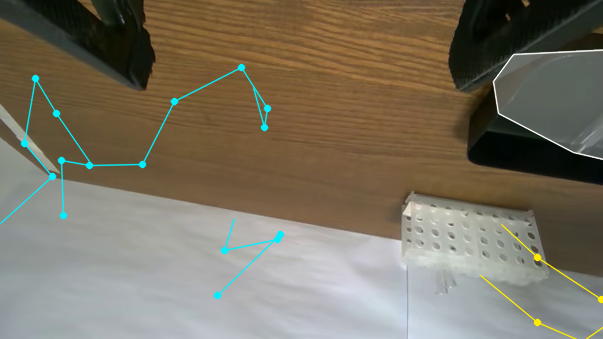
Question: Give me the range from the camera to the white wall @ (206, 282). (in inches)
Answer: 22

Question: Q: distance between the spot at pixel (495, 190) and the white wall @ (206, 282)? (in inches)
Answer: 19

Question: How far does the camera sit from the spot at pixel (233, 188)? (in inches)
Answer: 22

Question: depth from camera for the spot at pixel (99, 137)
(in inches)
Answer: 19

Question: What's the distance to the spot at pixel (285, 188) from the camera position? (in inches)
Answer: 20

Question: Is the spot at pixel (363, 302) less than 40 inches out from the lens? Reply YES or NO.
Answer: YES

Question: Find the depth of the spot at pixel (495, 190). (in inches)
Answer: 17

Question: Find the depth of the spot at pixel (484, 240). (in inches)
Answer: 17

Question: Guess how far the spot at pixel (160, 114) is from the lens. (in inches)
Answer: 16

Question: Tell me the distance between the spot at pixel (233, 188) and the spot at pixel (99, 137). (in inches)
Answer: 9

